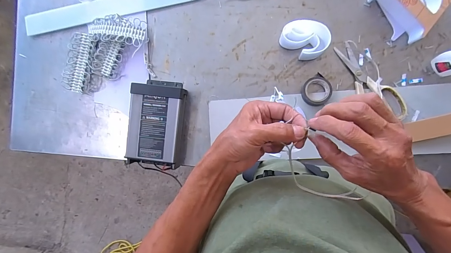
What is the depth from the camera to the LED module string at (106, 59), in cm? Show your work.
Edge pixels: (125, 17), (70, 91)
Physical size across the view ~ 21.6 cm
Size in the image = sqrt((125 - 70)**2 + (91 - 17)**2) = 92 px
Focal length ~ 230 px
Distance = focal length * physical size / size in the image = 230 * 21.6 / 92 = 54.0 cm
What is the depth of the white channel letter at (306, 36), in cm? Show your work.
Edge pixels: (279, 39), (331, 39)
Physical size across the view ~ 10.8 cm
Size in the image = 331 - 279 = 52 px
Distance = focal length * physical size / size in the image = 230 * 10.8 / 52 = 47.8 cm
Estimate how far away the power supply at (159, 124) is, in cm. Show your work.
Edge pixels: (159, 80), (151, 163)
Physical size across the view ~ 18.6 cm
Size in the image = sqrt((159 - 151)**2 + (163 - 80)**2) = 83 px
Distance = focal length * physical size / size in the image = 230 * 18.6 / 83 = 51.5 cm
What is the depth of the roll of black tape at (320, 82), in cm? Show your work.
Edge pixels: (326, 79), (305, 102)
Physical size across the view ~ 6.6 cm
Size in the image = sqrt((326 - 305)**2 + (102 - 79)**2) = 31 px
Distance = focal length * physical size / size in the image = 230 * 6.6 / 31 = 49.0 cm
